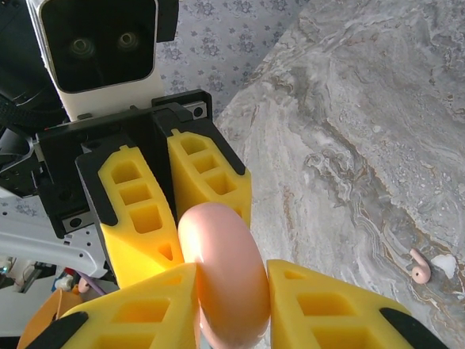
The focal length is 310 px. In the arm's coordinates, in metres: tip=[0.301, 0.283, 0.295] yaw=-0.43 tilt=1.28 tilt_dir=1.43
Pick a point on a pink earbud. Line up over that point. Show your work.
Pink earbud: at (421, 273)
Where the gripper would land: (232, 276)
Error right in the picture ≈ -0.004 m
Error up in the picture ≈ 0.072 m
Picture right, in the arm's axes = (cos(yaw), sin(yaw)) = (cos(-0.43), sin(-0.43)) = (0.909, -0.417)
Picture up, in the arm's axes = (-sin(yaw), cos(yaw)) = (0.417, 0.909)
Move = error right × picture right + error up × picture up = -0.004 × (0.909, -0.417) + 0.072 × (0.417, 0.909) = (0.026, 0.067) m
Goal = tip + move = (0.301, 0.283) + (0.026, 0.067) = (0.327, 0.350) m
Distance to move = √(0.026² + 0.067²) = 0.072 m
Lined up to begin with (within 0.02 m)? 0.072 ≥ 0.02, so no
